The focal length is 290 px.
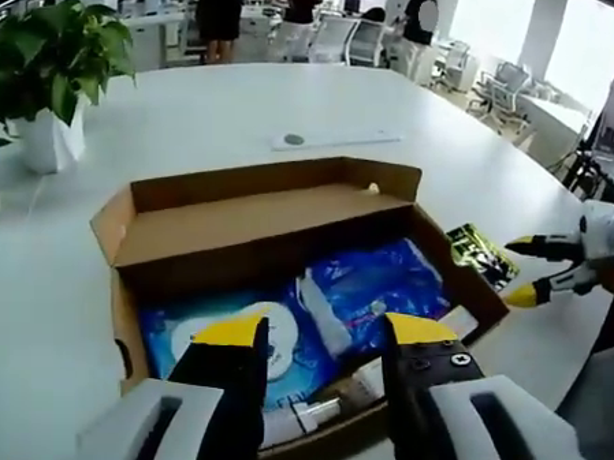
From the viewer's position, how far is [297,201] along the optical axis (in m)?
0.340

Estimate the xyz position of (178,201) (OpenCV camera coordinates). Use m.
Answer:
(-0.161, -0.032, 0.335)

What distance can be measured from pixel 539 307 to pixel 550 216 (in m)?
0.287

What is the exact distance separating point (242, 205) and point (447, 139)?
1.838ft

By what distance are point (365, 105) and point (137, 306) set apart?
713mm

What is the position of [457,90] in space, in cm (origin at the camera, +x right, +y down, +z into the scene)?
(245.5, -221.4, 383.9)

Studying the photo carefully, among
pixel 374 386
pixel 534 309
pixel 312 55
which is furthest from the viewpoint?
pixel 312 55

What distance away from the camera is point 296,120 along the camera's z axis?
1.946ft

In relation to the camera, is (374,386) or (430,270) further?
(430,270)

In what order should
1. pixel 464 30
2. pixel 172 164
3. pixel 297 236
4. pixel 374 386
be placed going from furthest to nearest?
pixel 464 30 > pixel 172 164 > pixel 297 236 > pixel 374 386

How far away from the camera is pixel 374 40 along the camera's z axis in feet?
8.628

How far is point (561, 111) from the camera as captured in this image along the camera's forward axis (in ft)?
5.653

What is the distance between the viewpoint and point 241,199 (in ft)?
1.177

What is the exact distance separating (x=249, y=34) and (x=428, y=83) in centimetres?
274.8

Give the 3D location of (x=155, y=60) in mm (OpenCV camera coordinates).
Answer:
(-1660, -1713, 2361)

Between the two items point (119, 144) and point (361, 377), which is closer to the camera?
point (361, 377)

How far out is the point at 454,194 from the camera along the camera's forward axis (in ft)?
1.543

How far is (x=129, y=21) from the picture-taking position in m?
2.185

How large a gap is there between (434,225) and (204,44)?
9.843 feet

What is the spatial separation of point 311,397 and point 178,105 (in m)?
0.652

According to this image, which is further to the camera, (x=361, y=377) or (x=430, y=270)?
(x=430, y=270)

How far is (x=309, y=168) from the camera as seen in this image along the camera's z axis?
1.290ft

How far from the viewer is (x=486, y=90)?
2.966m
